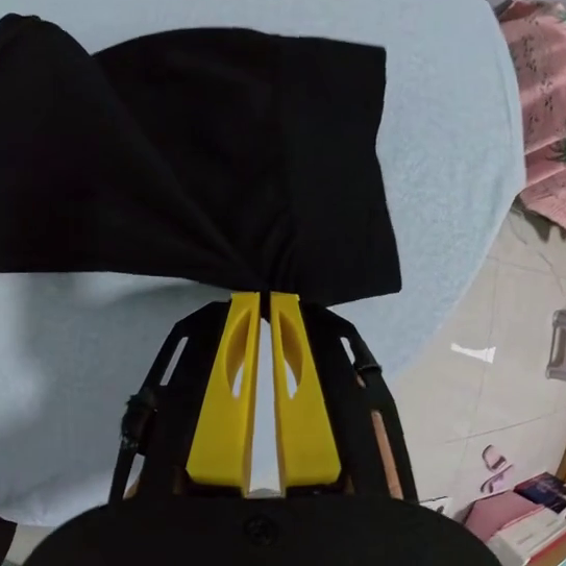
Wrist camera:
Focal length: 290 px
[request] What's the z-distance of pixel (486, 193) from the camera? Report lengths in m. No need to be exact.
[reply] 0.26 m.
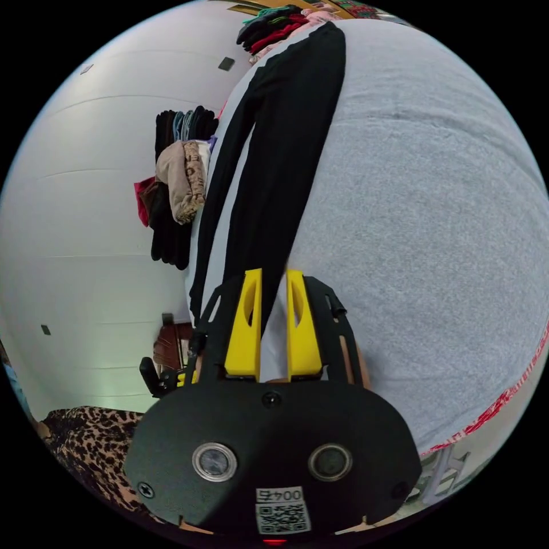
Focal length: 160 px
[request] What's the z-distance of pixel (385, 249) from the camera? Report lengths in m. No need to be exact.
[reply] 0.12 m.
